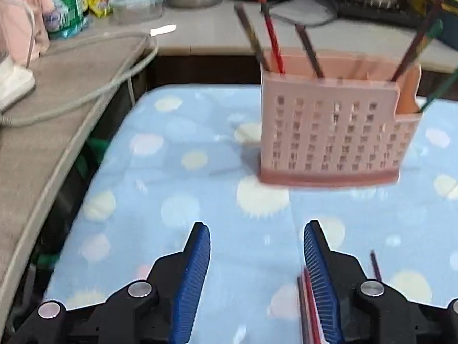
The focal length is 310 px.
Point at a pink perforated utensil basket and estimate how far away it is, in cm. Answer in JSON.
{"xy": [341, 130], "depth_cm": 31.9}
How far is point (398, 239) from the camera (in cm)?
31.4
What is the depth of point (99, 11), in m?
0.767
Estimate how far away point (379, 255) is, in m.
0.301
